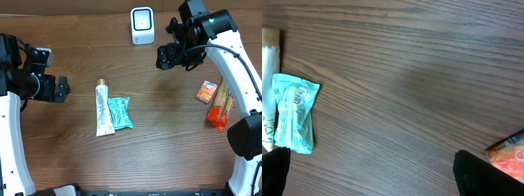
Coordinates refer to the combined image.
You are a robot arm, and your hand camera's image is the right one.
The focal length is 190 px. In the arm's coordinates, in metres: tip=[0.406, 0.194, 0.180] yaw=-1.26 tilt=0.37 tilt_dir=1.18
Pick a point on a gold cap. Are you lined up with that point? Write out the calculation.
Gold cap: at (262, 36)
Spot straight below the gripper: (410, 89)
Gap right in the image ≈ -0.214 m
Gap up in the image ≈ 0.073 m
Image right, in the arm's axes = (cos(yaw), sin(yaw)) = (cos(-1.26), sin(-1.26)) = (0.306, -0.952)
Image up, in the arm's axes = (-sin(yaw), cos(yaw)) = (0.952, 0.306)
Move = gap right × image right + gap up × image up = -0.214 × (0.306, -0.952) + 0.073 × (0.952, 0.306) = (0.004, 0.226) m
New position = tip + move = (0.406, 0.194) + (0.004, 0.226) = (0.410, 0.420) m
Length of the move = √(0.004² + 0.226²) = 0.226 m
Lined up (within 0.02 m)? 0.226 ≥ 0.02, so no
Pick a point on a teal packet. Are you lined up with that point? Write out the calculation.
Teal packet: at (294, 113)
Spot straight below the gripper: (410, 89)
Gap right in the image ≈ -0.175 m
Gap up in the image ≈ -0.044 m
Image right, in the arm's axes = (cos(yaw), sin(yaw)) = (cos(-1.26), sin(-1.26)) = (0.306, -0.952)
Image up, in the arm's axes = (-sin(yaw), cos(yaw)) = (0.952, 0.306)
Move = gap right × image right + gap up × image up = -0.175 × (0.306, -0.952) + (-0.044) × (0.952, 0.306) = (-0.095, 0.153) m
New position = tip + move = (0.406, 0.194) + (-0.095, 0.153) = (0.311, 0.347) m
Length of the move = √((-0.095)² + 0.153²) = 0.180 m
Lined up (within 0.02 m)? 0.180 ≥ 0.02, so no
